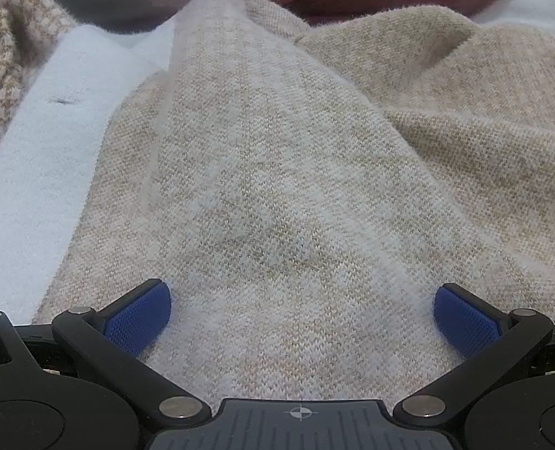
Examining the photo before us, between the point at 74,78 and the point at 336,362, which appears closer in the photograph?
the point at 336,362

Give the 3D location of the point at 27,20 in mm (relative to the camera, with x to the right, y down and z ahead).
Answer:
(-171, -132, 212)

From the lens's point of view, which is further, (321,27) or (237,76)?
(321,27)

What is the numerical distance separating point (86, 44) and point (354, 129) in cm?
16.2

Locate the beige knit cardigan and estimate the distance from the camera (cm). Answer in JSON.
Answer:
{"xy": [302, 171], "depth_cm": 14.3}

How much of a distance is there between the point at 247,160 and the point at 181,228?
0.03 meters

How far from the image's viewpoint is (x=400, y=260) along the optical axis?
0.429ft

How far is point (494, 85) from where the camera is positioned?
236 millimetres

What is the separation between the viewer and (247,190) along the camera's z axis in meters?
0.14

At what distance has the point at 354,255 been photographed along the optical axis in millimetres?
127

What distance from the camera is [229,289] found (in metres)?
0.13

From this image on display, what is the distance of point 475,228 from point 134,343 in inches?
4.66

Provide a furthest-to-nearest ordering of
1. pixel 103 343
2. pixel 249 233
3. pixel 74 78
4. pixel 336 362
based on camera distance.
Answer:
pixel 74 78, pixel 249 233, pixel 336 362, pixel 103 343

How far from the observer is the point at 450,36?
246 millimetres

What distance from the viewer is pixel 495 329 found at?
0.299ft

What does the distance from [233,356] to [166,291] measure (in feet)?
0.11

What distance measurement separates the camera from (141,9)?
28.8 cm

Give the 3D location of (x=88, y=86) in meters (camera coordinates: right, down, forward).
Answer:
(-0.098, -0.068, 0.185)
